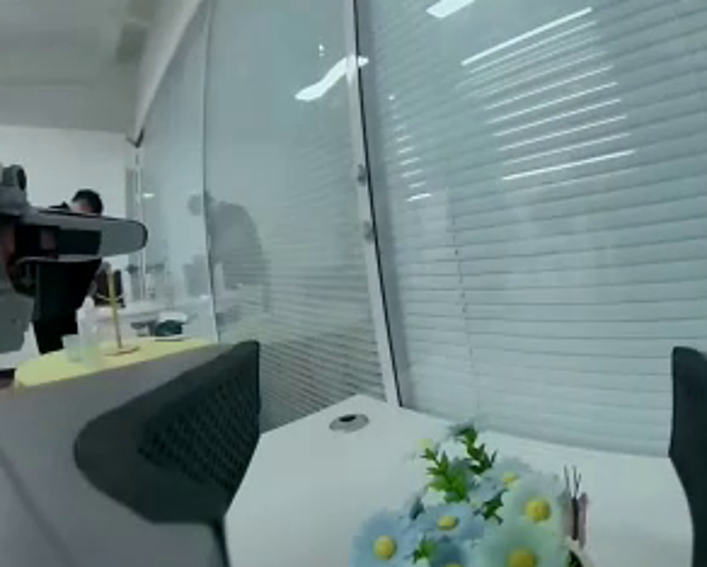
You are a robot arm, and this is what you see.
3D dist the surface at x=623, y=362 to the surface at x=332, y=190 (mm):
576
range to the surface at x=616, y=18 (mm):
242
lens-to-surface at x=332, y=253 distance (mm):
762
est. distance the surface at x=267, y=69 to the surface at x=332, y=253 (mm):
525
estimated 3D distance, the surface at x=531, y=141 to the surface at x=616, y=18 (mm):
176
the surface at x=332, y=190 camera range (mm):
721
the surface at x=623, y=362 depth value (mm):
348
